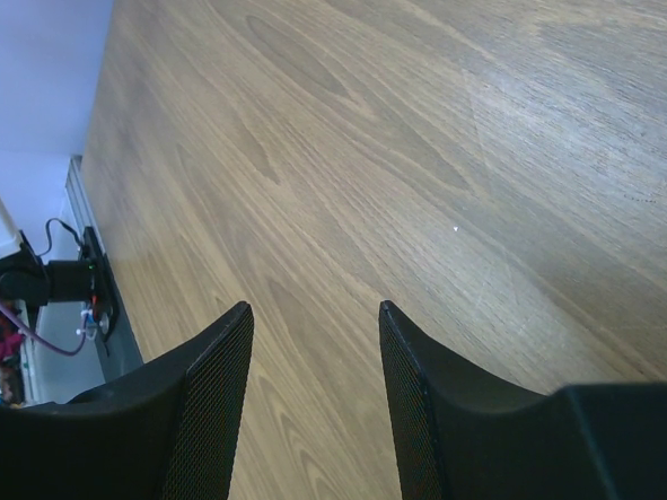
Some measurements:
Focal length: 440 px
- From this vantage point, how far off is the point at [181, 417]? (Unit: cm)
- 8 cm
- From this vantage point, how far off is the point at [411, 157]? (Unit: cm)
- 24 cm
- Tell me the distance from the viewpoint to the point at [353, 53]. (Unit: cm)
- 27 cm
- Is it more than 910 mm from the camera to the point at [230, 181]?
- no
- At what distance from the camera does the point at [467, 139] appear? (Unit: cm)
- 21 cm
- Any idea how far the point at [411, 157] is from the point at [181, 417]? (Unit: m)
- 0.19 m
